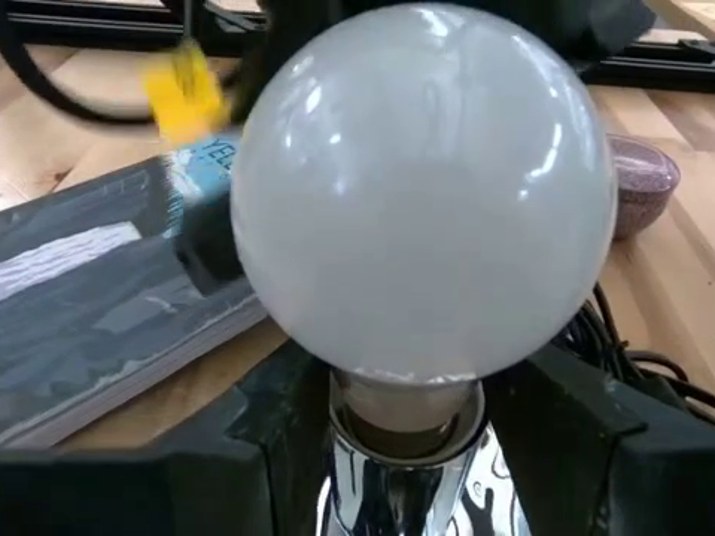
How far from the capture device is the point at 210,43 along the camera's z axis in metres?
0.45

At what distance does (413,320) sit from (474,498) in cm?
11.9

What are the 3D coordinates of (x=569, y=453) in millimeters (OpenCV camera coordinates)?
(30, 27, 68)

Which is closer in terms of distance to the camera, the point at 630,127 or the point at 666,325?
the point at 666,325

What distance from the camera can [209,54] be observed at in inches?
17.82

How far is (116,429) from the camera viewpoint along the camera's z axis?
18.1 cm

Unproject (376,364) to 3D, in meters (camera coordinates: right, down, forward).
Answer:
(0.003, 0.013, 0.067)

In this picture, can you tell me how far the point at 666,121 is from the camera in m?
0.40

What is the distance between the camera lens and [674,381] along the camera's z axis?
19.5 centimetres

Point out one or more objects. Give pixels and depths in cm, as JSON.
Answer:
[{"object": "lightbulb", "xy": [425, 194], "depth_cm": 5.7}]

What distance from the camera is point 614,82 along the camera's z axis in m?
0.44

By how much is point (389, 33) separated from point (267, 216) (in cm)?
2.8

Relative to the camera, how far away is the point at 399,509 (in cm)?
10.1

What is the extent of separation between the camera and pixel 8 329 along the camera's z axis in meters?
0.19

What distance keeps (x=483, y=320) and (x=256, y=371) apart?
0.125 feet

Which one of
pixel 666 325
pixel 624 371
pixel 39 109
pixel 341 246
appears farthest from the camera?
pixel 39 109

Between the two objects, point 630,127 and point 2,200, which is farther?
point 630,127

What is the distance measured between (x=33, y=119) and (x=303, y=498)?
0.38m
